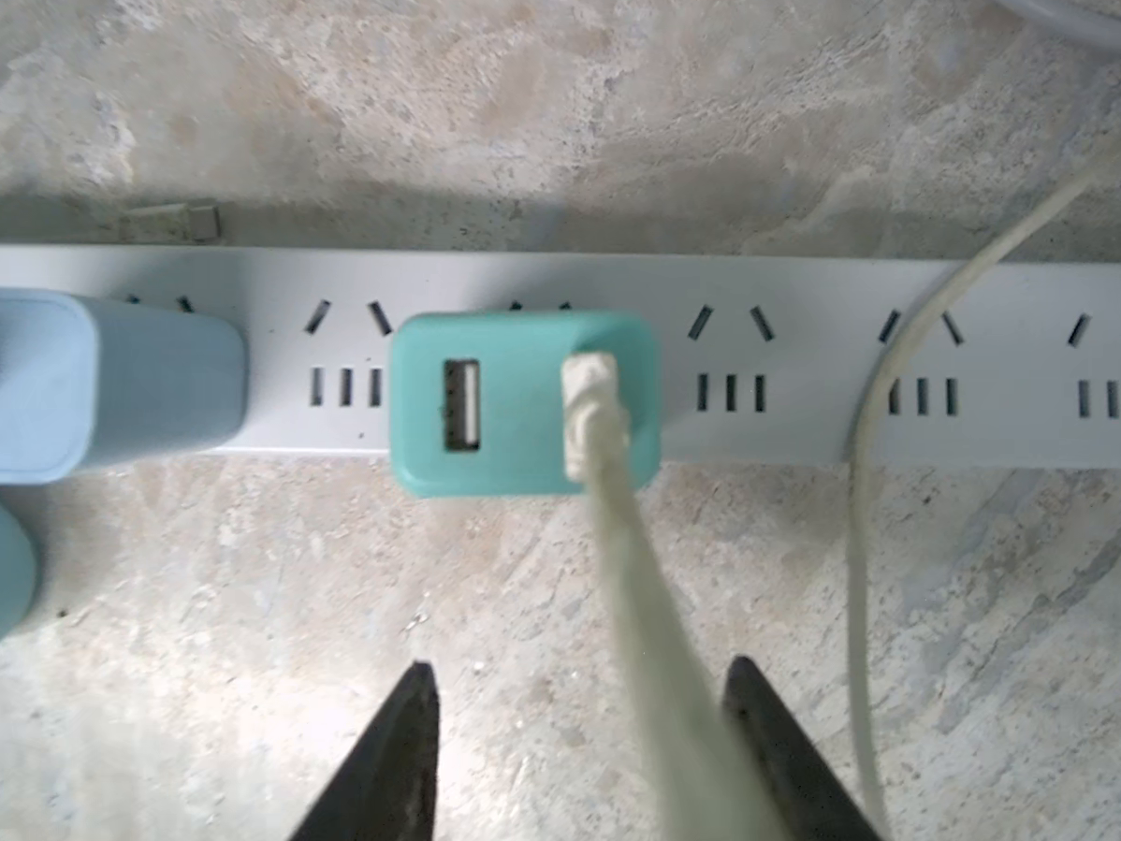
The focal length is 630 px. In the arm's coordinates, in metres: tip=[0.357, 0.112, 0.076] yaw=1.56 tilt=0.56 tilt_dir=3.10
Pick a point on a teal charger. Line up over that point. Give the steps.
Teal charger: at (472, 367)
Spot straight below the gripper: (562, 565)
Gap right in the picture ≈ -0.014 m
Gap up in the picture ≈ 0.045 m
Picture right, in the arm's axes = (cos(yaw), sin(yaw)) = (cos(1.56), sin(1.56)) = (0.011, 1.000)
Picture up, in the arm's axes = (-sin(yaw), cos(yaw)) = (-1.000, 0.011)
Move = gap right · picture right + gap up · picture up = -0.014 · (0.011, 1.000) + 0.045 · (-1.000, 0.011) = (-0.045, -0.014) m
Target = tip + move = (0.357, 0.112) + (-0.045, -0.014) = (0.312, 0.098) m
Distance to move = √((-0.045)² + (-0.014)²) = 0.047 m
Lined up to begin with (within 0.02 m)? 0.047 ≥ 0.02, so no
